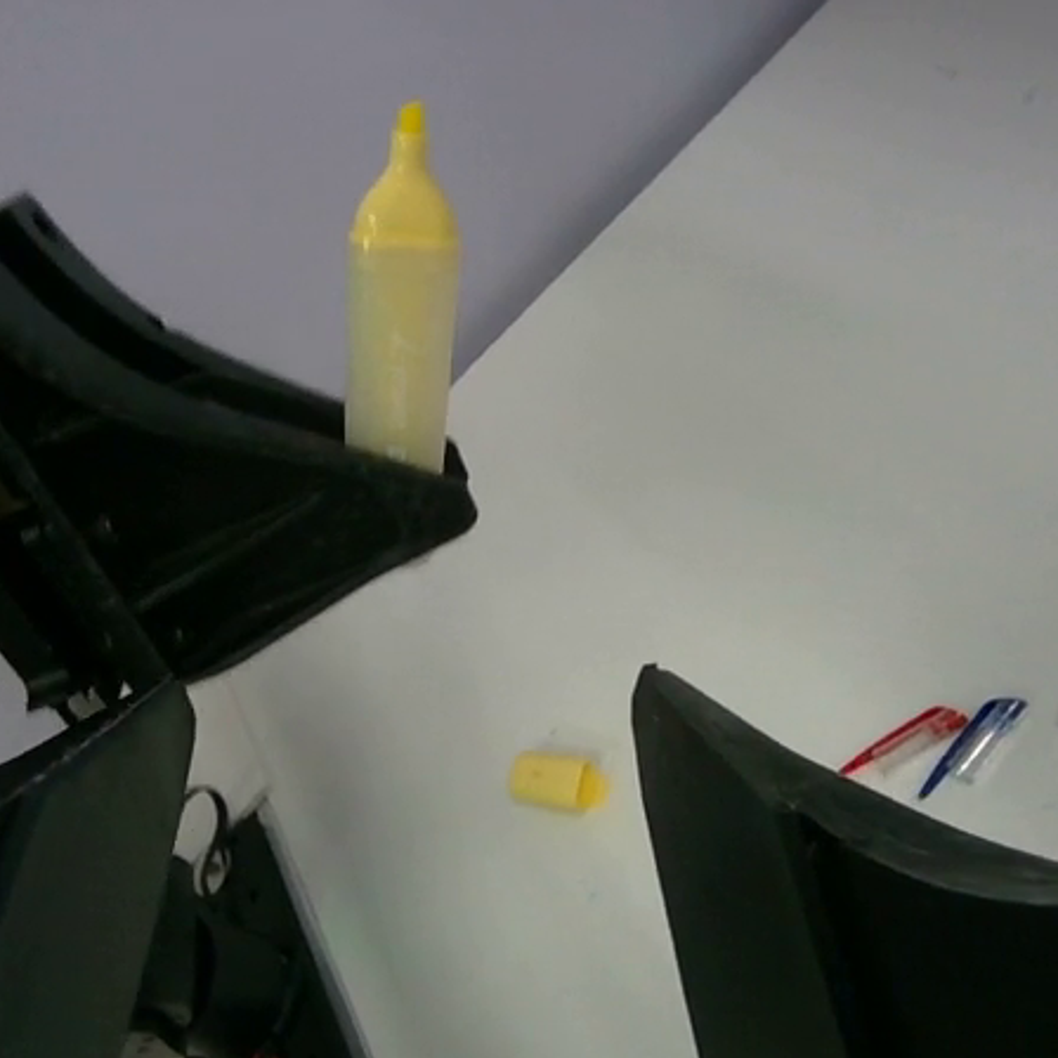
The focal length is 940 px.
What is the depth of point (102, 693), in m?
0.204
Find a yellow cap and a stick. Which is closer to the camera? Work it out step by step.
Yellow cap: at (556, 782), depth ≈ 42.8 cm
Stick: at (397, 284), depth ≈ 19.0 cm
Comparison: 19.0 < 42.8
Closer to the camera: stick
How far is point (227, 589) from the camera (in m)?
0.210
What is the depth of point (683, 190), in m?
0.593
